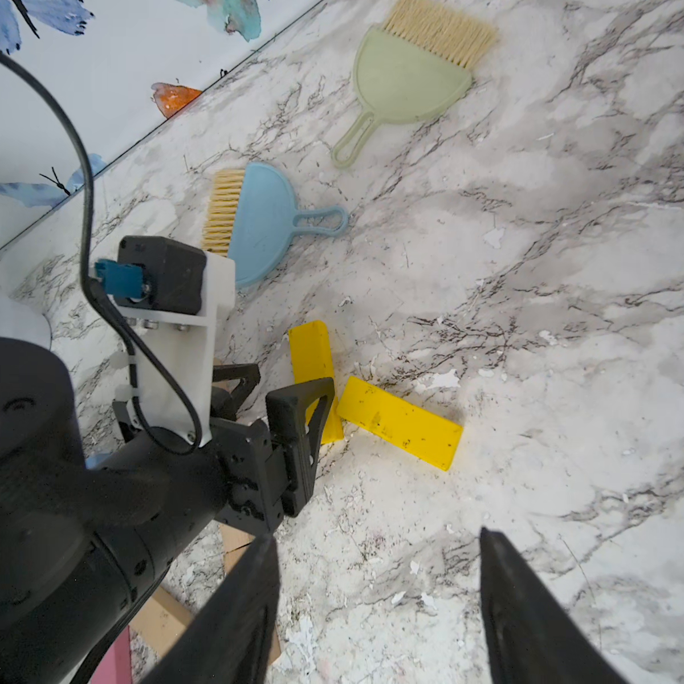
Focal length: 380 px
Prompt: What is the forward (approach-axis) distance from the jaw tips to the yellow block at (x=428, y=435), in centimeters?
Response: Roughly 14.5 centimeters

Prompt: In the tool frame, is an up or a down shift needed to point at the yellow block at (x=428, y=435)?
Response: Down

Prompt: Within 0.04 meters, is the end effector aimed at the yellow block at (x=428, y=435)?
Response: No

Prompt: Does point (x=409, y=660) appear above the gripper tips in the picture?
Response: No

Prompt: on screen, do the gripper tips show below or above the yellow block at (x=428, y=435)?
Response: Below

